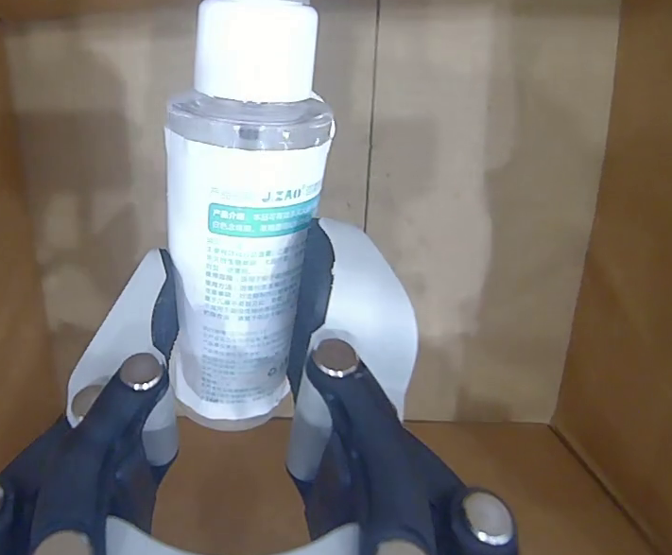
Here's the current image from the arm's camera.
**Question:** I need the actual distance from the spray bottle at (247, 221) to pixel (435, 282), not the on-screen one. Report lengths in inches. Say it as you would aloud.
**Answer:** Six inches.

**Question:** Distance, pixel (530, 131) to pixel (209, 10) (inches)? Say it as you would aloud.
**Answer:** Seven inches.

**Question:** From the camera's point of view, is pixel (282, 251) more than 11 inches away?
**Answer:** No.

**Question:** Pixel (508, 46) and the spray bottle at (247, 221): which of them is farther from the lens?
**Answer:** Pixel (508, 46).

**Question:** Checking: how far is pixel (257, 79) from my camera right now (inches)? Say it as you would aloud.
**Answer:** Four inches.

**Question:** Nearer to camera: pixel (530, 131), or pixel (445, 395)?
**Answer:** Pixel (530, 131).

